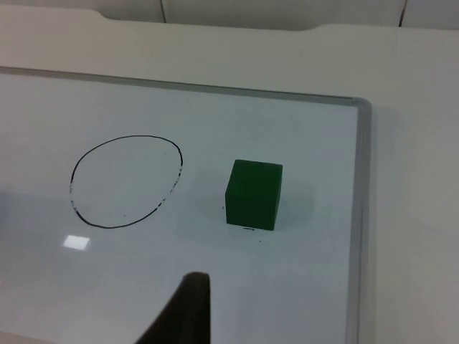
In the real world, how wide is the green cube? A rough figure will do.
5 cm
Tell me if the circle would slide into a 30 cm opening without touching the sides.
Yes
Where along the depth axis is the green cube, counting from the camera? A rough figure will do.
41 cm
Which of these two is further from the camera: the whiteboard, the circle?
The circle
